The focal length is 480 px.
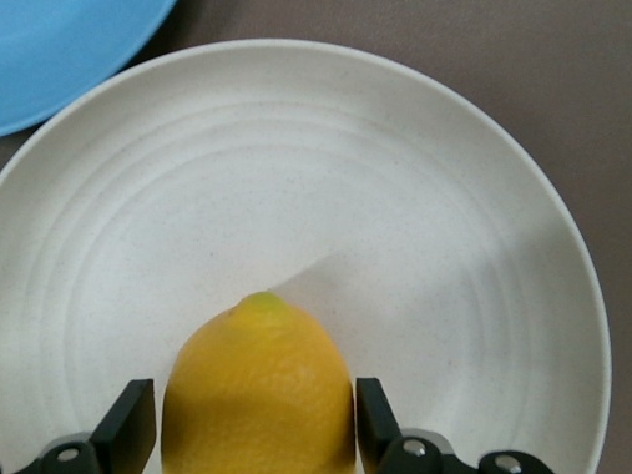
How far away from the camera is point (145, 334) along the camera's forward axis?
0.589 feet

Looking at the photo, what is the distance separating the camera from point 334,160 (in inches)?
6.79

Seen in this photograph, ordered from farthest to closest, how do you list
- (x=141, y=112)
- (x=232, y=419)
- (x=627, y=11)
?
(x=627, y=11), (x=141, y=112), (x=232, y=419)

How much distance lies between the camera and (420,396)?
0.19m

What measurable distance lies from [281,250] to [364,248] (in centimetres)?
3.1

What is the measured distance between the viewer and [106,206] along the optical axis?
167 millimetres

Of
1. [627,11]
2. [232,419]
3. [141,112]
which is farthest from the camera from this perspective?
[627,11]

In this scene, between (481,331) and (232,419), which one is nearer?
(232,419)

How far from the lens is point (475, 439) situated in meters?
0.18

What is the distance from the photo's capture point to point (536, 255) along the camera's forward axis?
164 mm

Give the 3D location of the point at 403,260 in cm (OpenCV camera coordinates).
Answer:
(3.2, 0.8, 17.9)

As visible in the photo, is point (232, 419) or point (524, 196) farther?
point (524, 196)

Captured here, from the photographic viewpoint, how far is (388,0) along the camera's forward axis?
6.95 inches

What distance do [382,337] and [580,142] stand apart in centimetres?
10.4

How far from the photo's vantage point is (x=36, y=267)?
6.47 inches

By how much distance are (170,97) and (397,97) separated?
0.07 meters

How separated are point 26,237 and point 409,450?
0.14 meters

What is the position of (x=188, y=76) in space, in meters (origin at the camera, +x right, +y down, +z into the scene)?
(-0.040, -0.050, 0.148)

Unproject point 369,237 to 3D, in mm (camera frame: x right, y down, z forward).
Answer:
(19, 0, 178)

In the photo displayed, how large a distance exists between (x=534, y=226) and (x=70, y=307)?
0.17 m

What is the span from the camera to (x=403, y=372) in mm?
185

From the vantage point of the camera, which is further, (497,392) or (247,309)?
(497,392)

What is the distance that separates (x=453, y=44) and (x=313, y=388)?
13.2 centimetres
